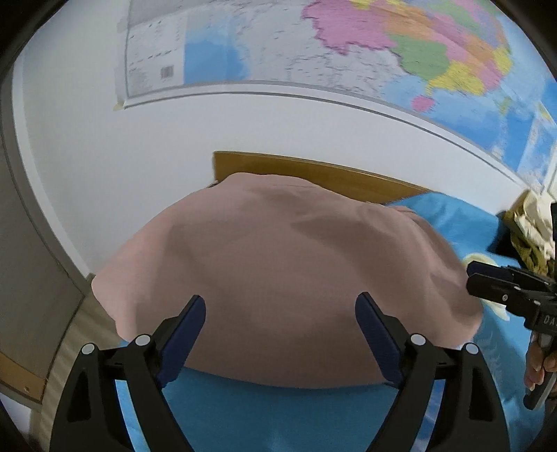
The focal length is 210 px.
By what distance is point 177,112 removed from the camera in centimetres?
28.1

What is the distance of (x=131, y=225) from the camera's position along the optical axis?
493 millimetres

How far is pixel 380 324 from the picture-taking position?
83mm

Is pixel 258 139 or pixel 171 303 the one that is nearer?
pixel 171 303

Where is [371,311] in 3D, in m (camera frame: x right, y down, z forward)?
(0.047, 0.036, 0.095)

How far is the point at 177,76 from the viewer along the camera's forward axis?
0.774 feet

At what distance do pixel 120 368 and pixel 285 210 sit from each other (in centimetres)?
19.6

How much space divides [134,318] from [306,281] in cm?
15.0

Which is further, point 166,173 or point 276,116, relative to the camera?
point 166,173

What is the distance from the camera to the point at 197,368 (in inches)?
5.10

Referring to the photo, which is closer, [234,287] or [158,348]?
[158,348]

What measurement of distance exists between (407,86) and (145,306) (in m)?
0.400

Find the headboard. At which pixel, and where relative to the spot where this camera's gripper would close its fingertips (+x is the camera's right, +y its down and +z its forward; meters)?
(313,174), offset (0.054, -0.134, 0.182)

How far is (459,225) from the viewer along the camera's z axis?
0.283 m

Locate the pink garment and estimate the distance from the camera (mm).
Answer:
[279, 271], 170 mm

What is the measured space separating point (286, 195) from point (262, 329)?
148 millimetres

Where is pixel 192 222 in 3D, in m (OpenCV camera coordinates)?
(-0.090, -0.018, 0.213)

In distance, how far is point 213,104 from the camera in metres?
0.269

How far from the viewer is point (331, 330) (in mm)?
138
